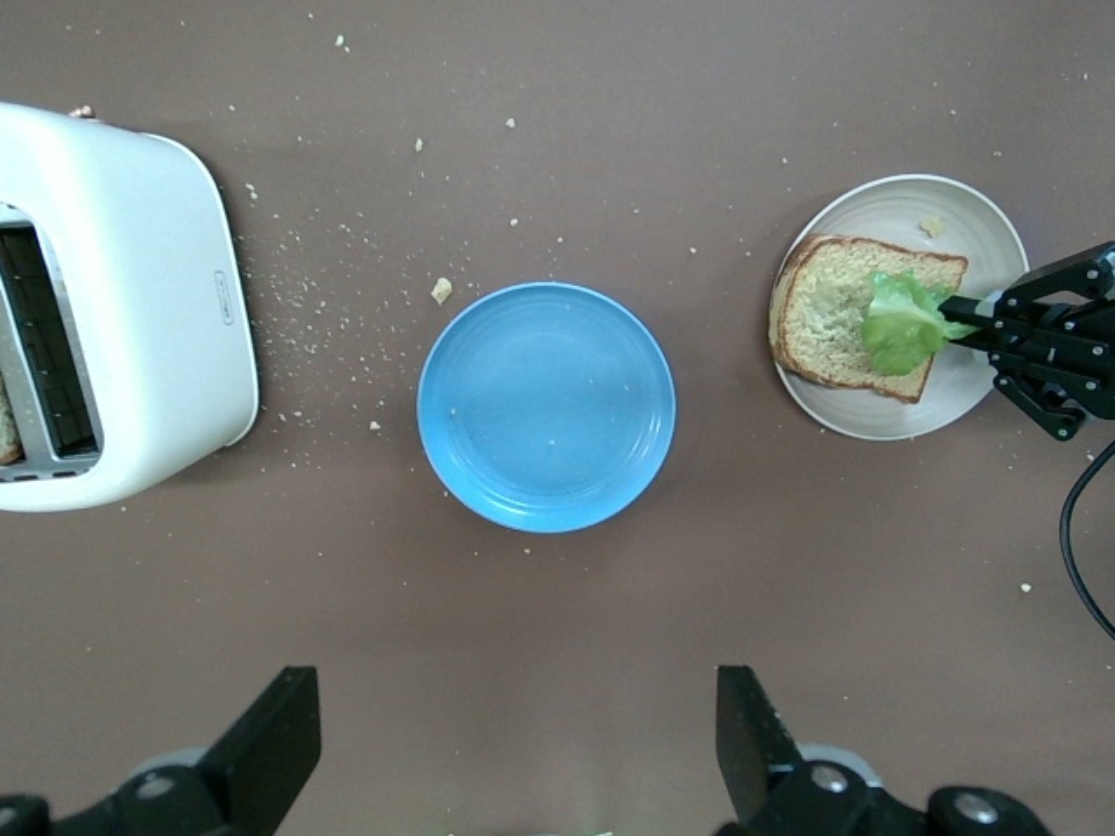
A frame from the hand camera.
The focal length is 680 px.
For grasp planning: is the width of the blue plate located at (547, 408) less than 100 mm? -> nope
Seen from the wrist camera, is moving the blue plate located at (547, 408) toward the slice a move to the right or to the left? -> right
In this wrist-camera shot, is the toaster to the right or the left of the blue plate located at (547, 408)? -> left
